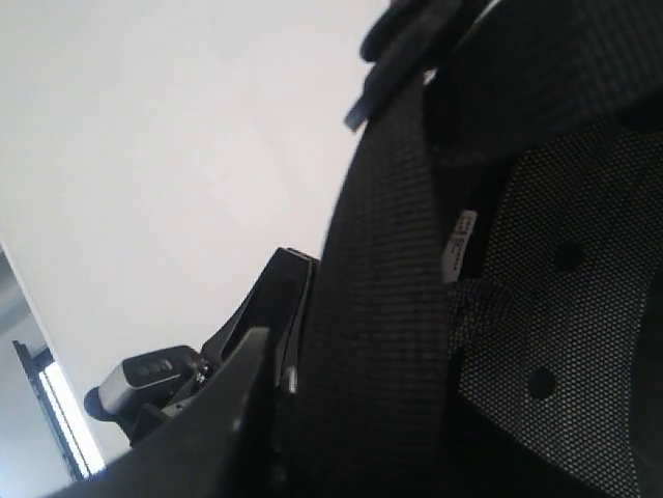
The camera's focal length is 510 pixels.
Q: Depth-wise, which is further back, the surface at (x=116, y=324) or the surface at (x=610, y=388)?
(1) the surface at (x=610, y=388) (2) the surface at (x=116, y=324)
A: (2) the surface at (x=116, y=324)
Q: What's the camera's distance to the surface at (x=519, y=283)?
(1) 19cm (2) 6cm (3) 13cm (4) 8cm
A: (1) 19cm
Q: depth of the surface at (x=73, y=310) relative to the surface at (x=205, y=451), how much more
(1) 91cm (2) 58cm (3) 24cm (4) 37cm
A: (1) 91cm
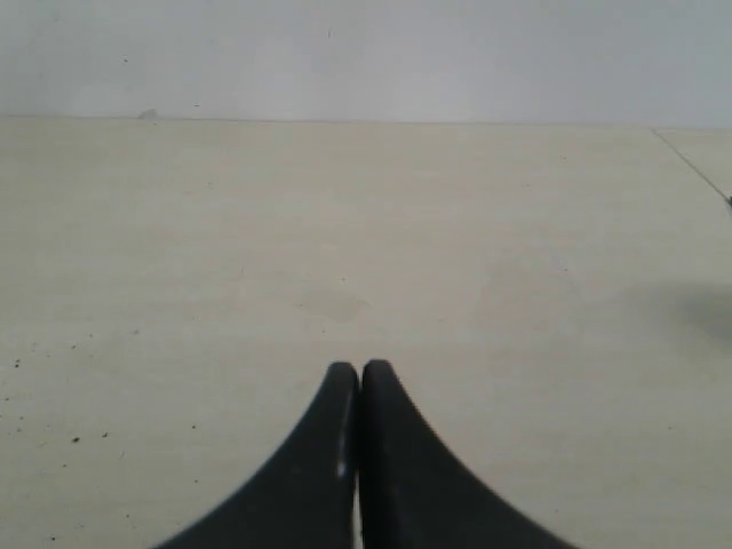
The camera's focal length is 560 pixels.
Q: Depth-wise, which is further back, the surface at (x=625, y=200) or the surface at (x=372, y=491)?
(1) the surface at (x=625, y=200) (2) the surface at (x=372, y=491)
A: (1) the surface at (x=625, y=200)
Q: What's the camera's distance to the surface at (x=134, y=501)?
(1) 56cm (2) 28cm
A: (2) 28cm
Q: depth of the surface at (x=331, y=208) relative to the surface at (x=308, y=467), how much more
(1) 44cm (2) 30cm
A: (1) 44cm
